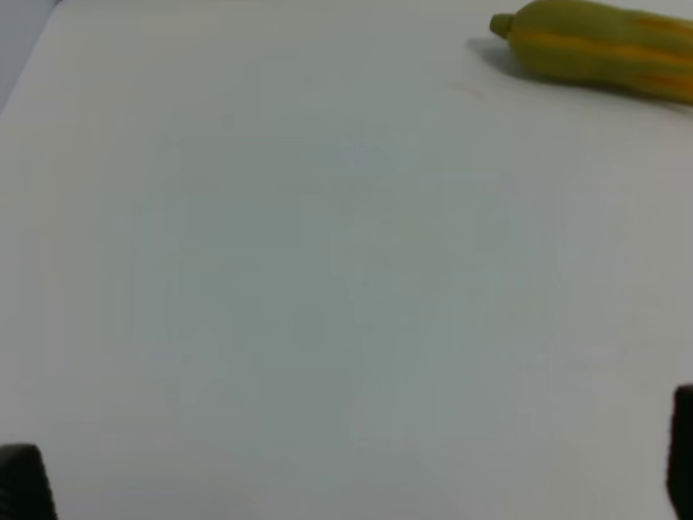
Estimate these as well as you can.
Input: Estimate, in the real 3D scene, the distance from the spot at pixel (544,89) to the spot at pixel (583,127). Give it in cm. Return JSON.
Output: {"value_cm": 5.0}
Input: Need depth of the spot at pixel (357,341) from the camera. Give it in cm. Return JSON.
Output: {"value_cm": 44.2}
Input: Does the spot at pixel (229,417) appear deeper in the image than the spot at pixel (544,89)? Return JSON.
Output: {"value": false}
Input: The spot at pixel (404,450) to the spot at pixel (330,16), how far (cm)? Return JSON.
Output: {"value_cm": 41.1}
